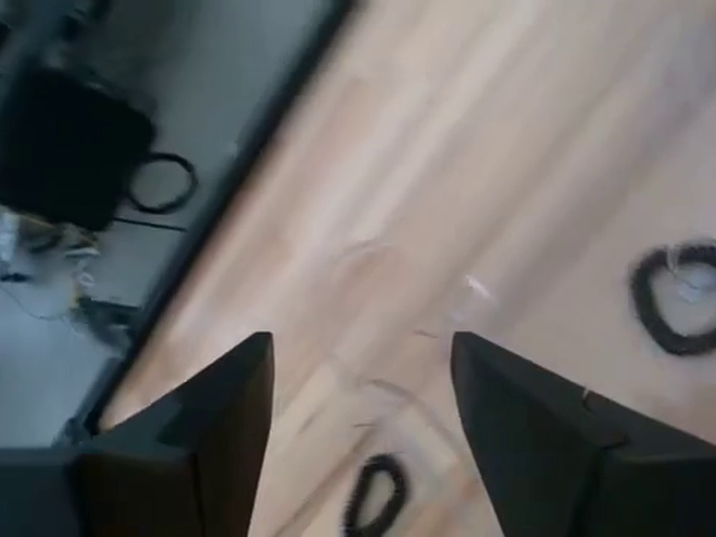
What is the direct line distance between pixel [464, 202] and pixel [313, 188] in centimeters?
13.0 centimetres
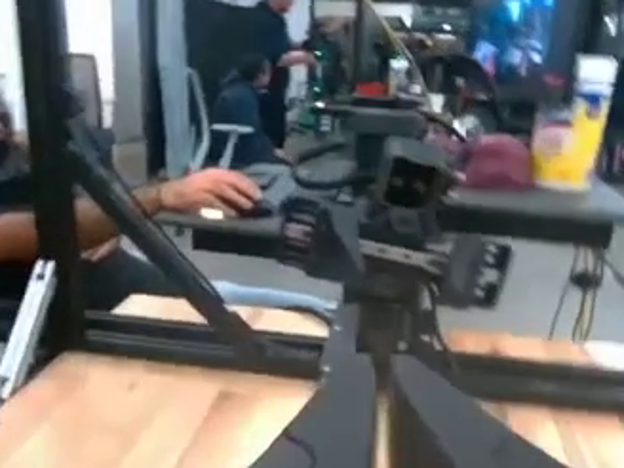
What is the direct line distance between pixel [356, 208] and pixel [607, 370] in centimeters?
41.0 centimetres
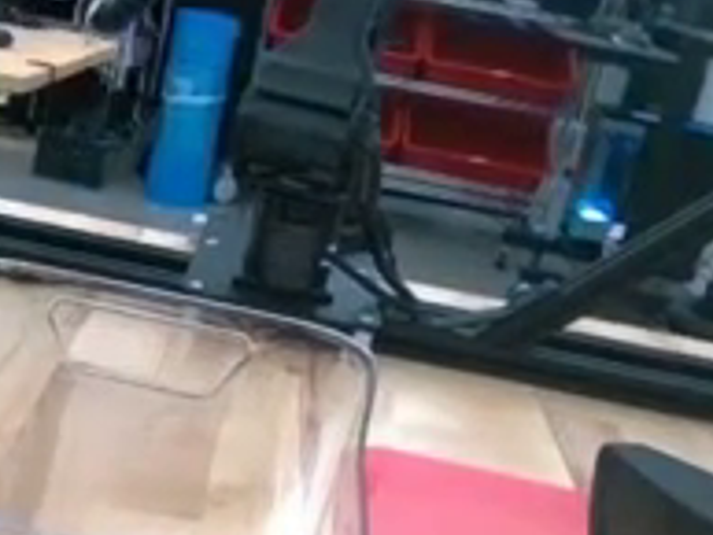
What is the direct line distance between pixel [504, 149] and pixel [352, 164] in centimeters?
349.8 centimetres
